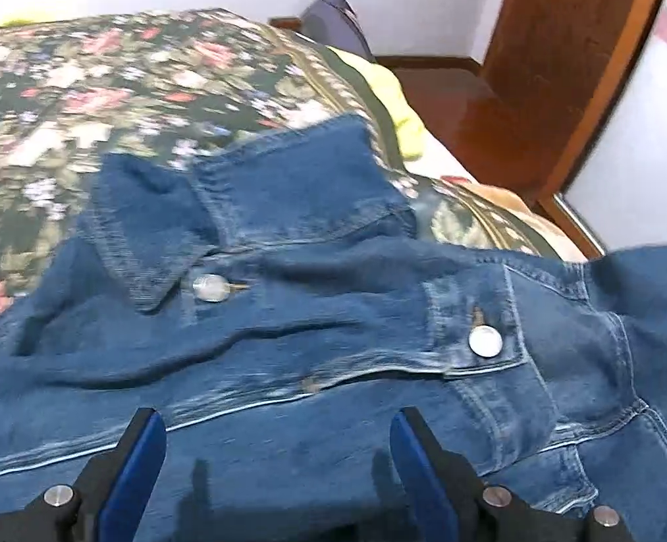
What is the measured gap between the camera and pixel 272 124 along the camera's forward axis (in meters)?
0.360

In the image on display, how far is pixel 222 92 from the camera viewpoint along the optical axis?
38.2 centimetres

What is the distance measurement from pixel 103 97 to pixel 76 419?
0.962ft

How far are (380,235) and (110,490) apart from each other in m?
0.195

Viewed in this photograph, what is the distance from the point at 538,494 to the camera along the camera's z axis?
0.157 metres

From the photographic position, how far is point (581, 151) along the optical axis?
105.2 cm

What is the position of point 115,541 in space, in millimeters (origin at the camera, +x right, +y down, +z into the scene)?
(-43, 54, 59)

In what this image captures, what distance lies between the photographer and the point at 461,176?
48.5 centimetres

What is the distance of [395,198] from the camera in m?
0.248

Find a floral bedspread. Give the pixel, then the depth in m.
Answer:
(27, 105), 0.394 m

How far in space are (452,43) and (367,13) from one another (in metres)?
0.599

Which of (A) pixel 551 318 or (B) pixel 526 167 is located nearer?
(A) pixel 551 318

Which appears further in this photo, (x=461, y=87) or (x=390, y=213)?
(x=461, y=87)

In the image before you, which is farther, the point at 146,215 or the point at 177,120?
the point at 177,120

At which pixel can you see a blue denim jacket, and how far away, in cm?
[278,336], 21.2 cm

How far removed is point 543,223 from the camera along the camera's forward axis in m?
0.357

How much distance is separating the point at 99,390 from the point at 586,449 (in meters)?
0.283

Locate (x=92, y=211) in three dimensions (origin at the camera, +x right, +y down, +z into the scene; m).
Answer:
(-0.142, -0.039, 0.209)

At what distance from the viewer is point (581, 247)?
45.72 inches
